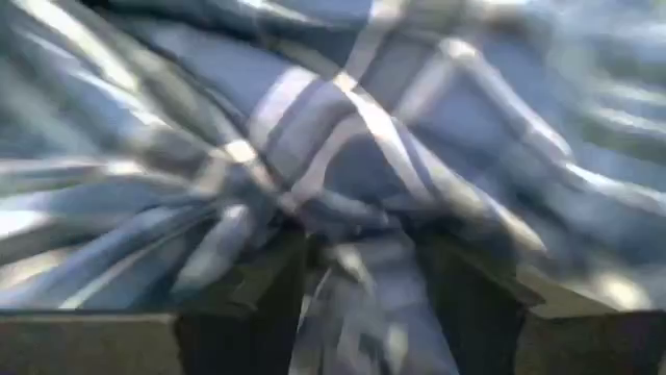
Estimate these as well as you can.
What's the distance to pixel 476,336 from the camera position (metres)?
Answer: 0.073 m.
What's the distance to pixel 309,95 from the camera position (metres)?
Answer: 0.083 m.
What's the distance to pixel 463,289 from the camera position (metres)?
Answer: 0.077 m.
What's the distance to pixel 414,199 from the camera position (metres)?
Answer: 0.090 m.
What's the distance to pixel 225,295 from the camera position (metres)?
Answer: 0.061 m.
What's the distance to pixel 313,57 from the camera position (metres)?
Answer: 0.089 m.
